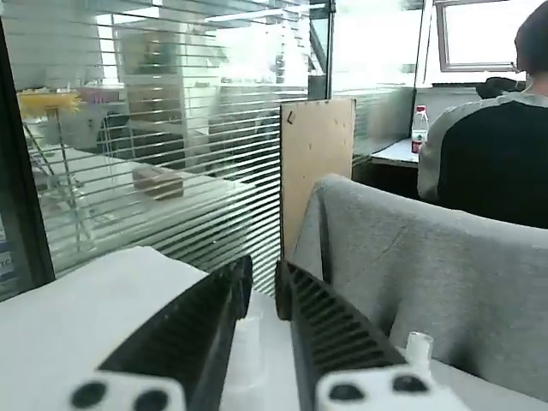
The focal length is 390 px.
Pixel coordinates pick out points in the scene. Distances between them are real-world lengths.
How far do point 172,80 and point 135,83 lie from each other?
0.09 meters

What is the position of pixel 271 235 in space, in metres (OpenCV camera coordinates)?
(-0.033, 0.092, 1.166)

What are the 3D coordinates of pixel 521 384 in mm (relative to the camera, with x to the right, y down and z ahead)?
(269, 200, 432)

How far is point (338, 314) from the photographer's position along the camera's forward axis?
0.333 ft

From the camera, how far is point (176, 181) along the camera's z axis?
2.806 feet

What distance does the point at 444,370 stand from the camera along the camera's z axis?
1.516ft

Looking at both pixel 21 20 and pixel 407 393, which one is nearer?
pixel 407 393

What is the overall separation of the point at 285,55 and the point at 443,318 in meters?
0.83

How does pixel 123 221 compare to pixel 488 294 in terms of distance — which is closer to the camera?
pixel 488 294

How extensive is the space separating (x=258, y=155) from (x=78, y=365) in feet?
2.32

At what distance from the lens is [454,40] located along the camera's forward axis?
1.84m

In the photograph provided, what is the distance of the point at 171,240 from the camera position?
874mm

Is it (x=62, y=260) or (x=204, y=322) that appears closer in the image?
(x=204, y=322)

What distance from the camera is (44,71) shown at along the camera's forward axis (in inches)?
23.30

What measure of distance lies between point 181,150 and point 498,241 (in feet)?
2.13

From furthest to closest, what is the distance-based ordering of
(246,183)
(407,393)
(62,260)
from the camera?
(246,183) > (62,260) > (407,393)

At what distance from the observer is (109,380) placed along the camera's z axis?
7.4cm

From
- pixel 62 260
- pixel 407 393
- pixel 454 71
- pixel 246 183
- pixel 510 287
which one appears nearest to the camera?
pixel 407 393

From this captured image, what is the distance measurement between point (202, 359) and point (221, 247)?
93.8 cm

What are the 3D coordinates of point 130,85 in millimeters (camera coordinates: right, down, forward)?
(-282, -225, 722)

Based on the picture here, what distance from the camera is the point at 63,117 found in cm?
63.2

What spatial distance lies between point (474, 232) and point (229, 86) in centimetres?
66.3

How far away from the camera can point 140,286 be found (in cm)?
61.7
